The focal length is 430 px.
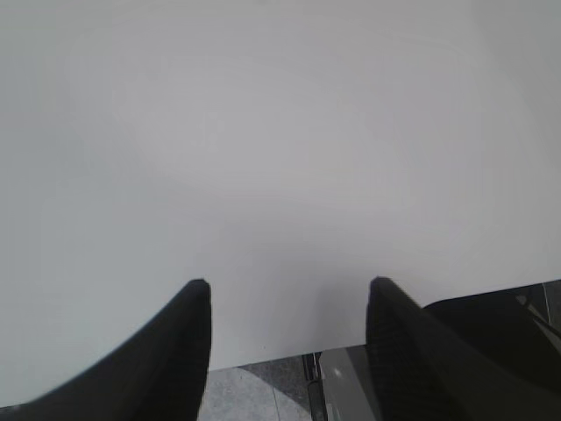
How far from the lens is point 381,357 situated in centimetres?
10.5

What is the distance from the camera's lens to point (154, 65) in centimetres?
35.7

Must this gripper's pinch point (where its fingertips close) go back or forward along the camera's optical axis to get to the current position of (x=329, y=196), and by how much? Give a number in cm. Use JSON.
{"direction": "forward", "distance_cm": 23.8}

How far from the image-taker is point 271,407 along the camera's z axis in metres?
1.20

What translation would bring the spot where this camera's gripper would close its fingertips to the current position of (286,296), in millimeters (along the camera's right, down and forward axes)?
(2, 51, 240)

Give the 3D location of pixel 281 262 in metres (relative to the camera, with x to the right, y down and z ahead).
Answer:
(0.001, 0.055, 0.360)

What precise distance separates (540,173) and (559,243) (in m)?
0.06

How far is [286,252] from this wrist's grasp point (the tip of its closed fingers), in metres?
0.24

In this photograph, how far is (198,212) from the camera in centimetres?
35.9

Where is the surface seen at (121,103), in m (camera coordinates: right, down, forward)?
(-0.131, -0.077, 0.358)

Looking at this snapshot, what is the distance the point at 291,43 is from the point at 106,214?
0.21 meters

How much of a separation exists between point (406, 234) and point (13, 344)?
335mm

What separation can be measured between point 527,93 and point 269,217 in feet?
0.77

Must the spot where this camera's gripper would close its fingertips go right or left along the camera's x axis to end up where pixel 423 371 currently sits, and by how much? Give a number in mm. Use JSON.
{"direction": "right", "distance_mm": 23}

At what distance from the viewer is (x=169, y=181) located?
14.12 inches

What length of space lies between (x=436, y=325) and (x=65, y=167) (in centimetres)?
34.4

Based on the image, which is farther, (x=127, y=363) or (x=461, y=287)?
(x=461, y=287)

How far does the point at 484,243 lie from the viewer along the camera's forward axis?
0.36m

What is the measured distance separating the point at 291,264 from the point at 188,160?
0.12 m

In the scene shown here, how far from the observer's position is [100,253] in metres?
0.36

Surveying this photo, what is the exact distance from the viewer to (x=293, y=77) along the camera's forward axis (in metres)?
0.36

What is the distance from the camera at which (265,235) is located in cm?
35.9

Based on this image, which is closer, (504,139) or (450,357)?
(450,357)

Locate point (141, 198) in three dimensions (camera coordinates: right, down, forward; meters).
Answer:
(-0.115, 0.002, 0.359)

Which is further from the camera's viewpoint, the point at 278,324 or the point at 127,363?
the point at 278,324
